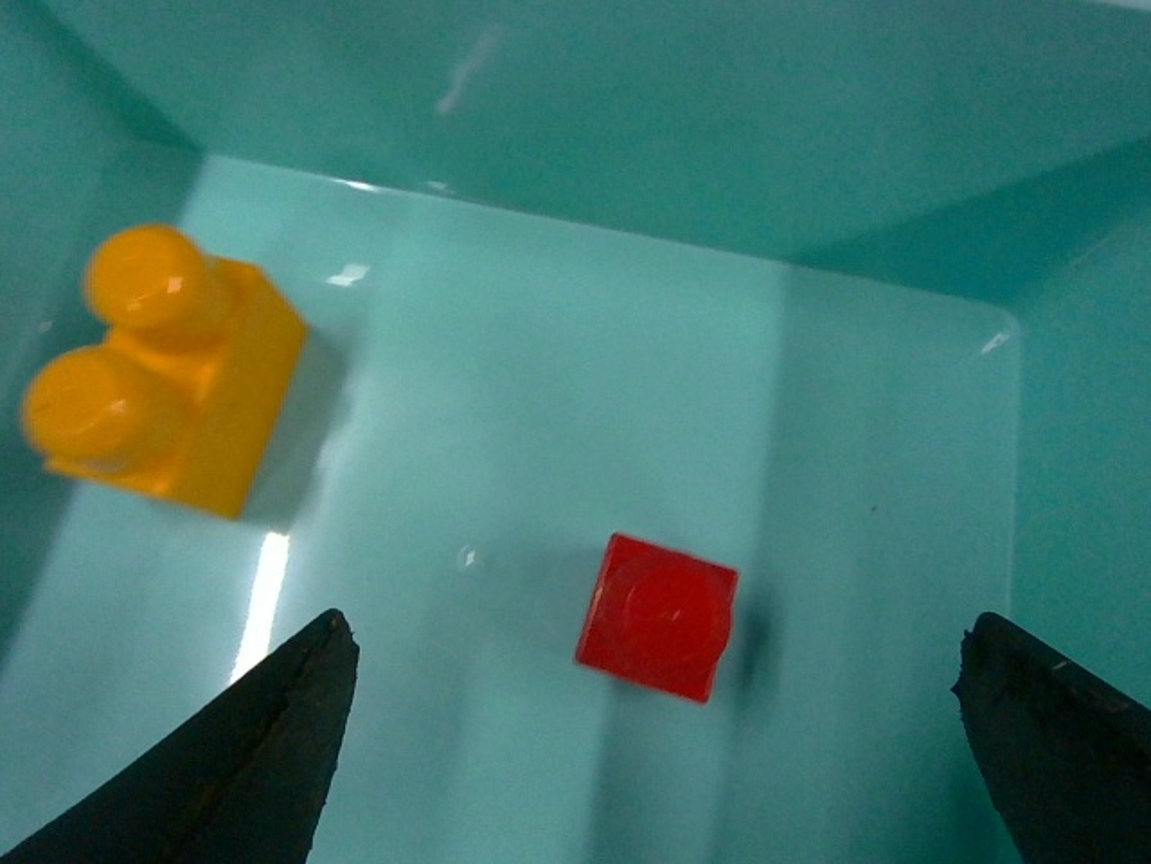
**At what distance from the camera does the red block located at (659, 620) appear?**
14.1 cm

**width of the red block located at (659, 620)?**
2.9 cm

